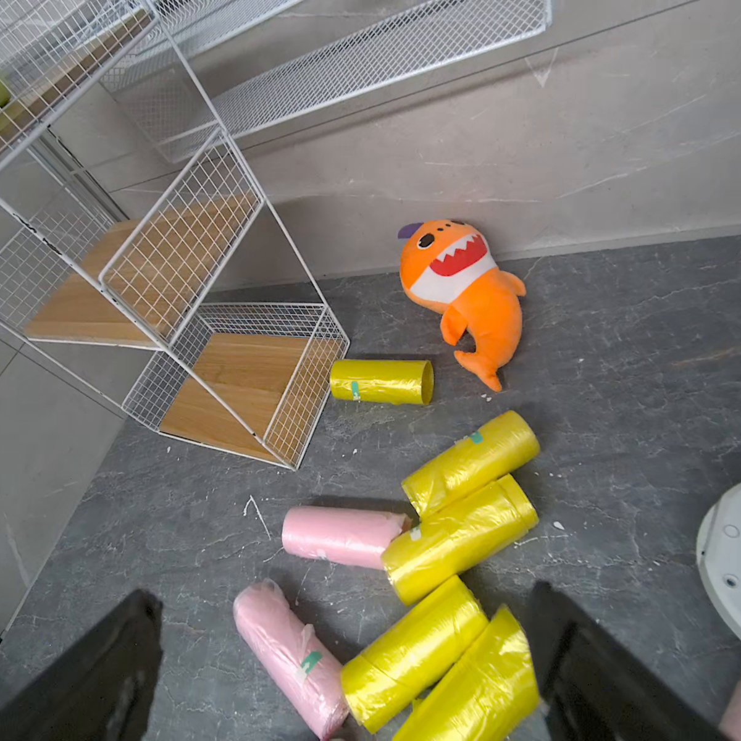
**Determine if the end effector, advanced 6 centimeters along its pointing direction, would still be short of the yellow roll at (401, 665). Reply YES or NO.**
YES

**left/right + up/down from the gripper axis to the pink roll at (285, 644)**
6.4 centimeters to the left, then 29.6 centimeters down

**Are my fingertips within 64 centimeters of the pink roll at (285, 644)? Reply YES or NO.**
YES

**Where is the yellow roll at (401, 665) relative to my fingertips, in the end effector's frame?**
3.8 centimeters to the right, then 26.8 centimeters down, then 14.4 centimeters forward

